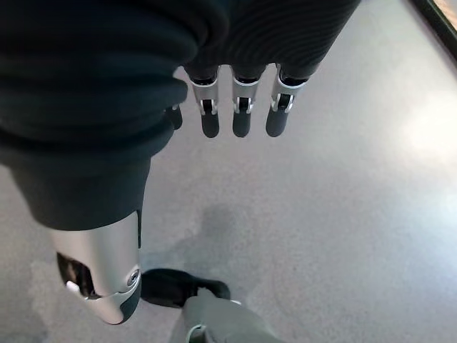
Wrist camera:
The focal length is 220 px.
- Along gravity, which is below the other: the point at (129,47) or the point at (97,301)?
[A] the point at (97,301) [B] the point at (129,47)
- A
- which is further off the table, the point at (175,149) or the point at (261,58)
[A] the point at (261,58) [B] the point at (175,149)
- A
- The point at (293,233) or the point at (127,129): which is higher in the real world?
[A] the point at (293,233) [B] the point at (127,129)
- B
